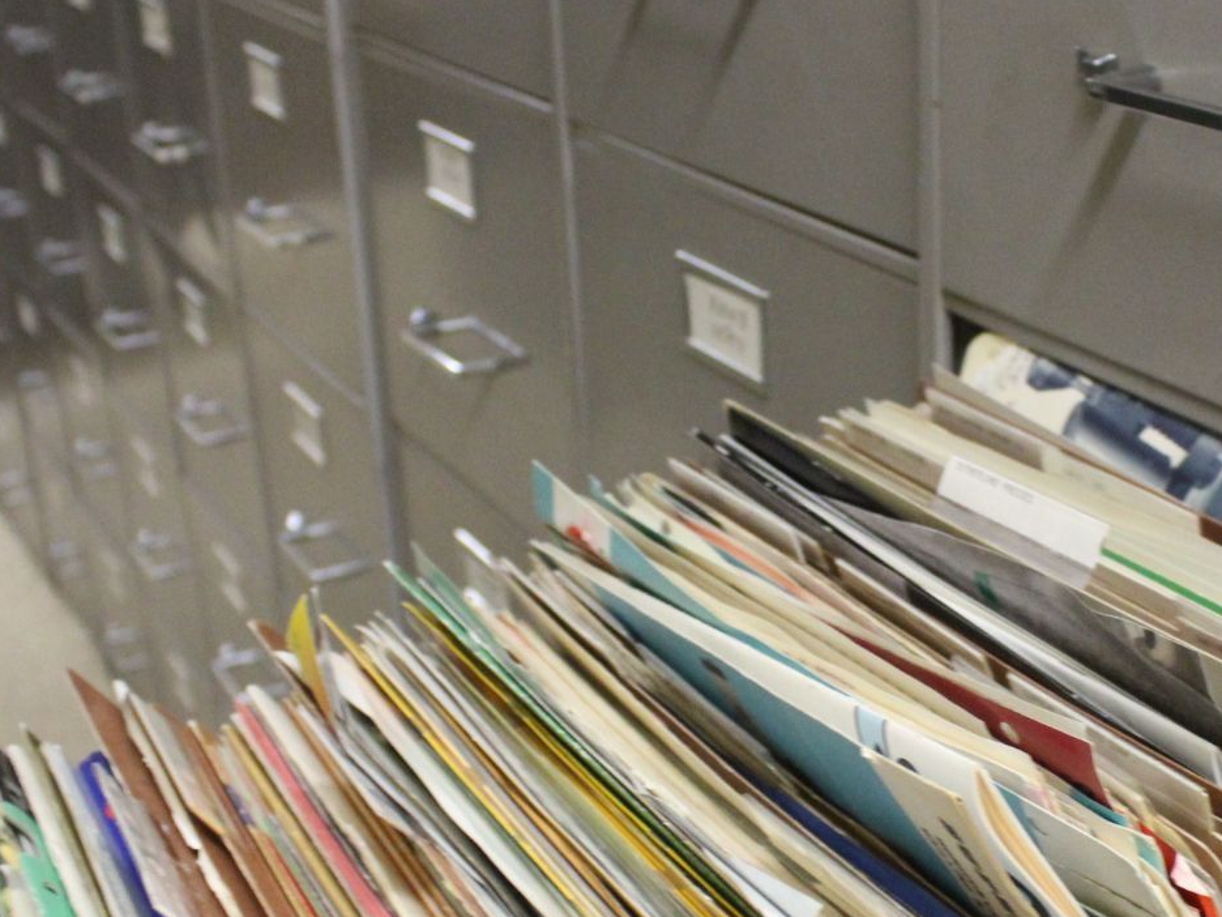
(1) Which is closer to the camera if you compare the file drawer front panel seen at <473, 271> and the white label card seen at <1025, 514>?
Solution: The white label card.
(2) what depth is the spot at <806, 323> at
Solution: 1.41m.
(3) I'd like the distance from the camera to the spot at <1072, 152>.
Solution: 1.16m.
